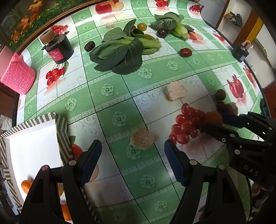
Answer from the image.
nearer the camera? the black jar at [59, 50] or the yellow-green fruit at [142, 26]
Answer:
Going with the black jar.
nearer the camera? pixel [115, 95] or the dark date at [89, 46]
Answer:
Going with pixel [115, 95].
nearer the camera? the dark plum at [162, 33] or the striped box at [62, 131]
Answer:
Going with the striped box.
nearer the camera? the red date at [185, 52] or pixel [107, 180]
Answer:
Going with pixel [107, 180].
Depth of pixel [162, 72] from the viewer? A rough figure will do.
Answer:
17cm, roughly.
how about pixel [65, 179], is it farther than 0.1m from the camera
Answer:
No.
